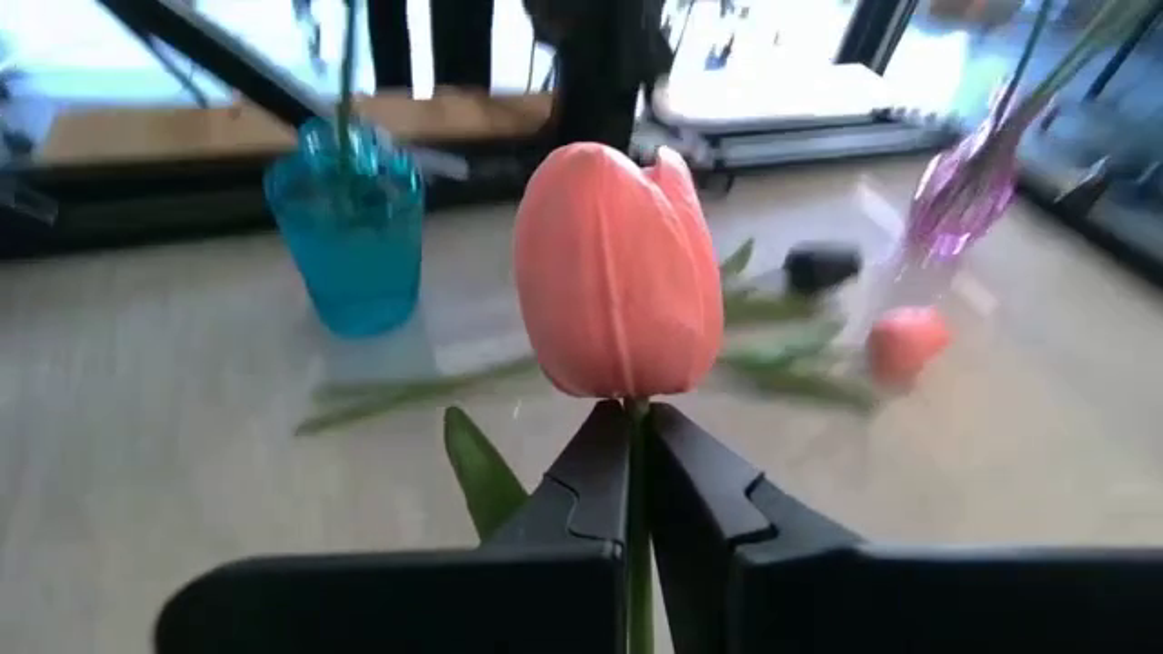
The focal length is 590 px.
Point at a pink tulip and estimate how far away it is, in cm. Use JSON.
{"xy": [615, 269], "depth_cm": 9.8}
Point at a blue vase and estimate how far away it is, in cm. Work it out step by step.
Location: (346, 208)
Edges: (313, 120), (403, 321)
Span in the image = sqrt((403 - 313)^2 + (321 - 120)^2) = 220 px
Physical span: about 10.4 cm
Depth = focal length * physical span / span in the image = 590 * 10.4 / 220 = 27.9 cm
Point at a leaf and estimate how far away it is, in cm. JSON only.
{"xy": [733, 266], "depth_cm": 38.1}
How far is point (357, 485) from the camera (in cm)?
24.7
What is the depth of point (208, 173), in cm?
36.4
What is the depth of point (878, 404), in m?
0.317
